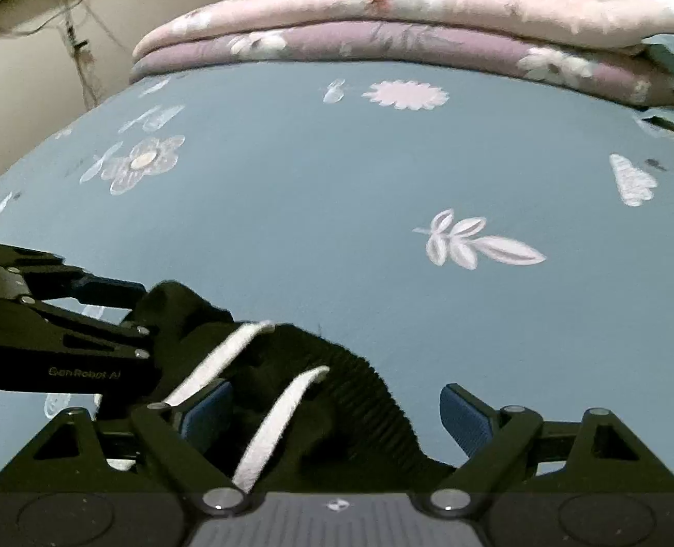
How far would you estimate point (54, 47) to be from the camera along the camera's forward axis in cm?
117.9

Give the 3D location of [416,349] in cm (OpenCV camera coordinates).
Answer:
(5.9, 5.6, 27.7)

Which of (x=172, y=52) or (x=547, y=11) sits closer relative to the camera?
(x=547, y=11)

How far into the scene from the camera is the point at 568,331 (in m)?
0.266

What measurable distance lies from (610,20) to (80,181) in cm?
107.8

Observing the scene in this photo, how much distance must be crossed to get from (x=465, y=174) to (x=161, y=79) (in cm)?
107.4

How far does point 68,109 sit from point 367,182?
1.725 meters

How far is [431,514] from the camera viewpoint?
0.052m

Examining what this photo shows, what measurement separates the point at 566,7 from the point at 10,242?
1162 millimetres

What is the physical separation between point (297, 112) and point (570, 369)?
0.559 meters

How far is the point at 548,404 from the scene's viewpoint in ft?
0.752

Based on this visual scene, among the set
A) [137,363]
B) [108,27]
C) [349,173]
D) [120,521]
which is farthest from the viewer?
[108,27]

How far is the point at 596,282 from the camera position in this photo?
0.966 ft

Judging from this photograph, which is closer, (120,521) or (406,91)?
(120,521)

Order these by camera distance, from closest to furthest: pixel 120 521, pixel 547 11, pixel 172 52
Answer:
pixel 120 521, pixel 547 11, pixel 172 52

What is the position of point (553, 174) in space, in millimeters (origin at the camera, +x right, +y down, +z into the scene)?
(268, -127, 416)

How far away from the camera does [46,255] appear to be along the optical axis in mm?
196

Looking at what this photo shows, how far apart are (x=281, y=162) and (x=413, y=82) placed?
0.357m

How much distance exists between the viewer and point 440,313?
0.976ft

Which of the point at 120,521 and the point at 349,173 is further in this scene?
the point at 349,173

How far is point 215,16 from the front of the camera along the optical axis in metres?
0.968

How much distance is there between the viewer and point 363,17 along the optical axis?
2.606 feet

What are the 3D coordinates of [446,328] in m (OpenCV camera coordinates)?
(0.084, 0.042, 0.286)
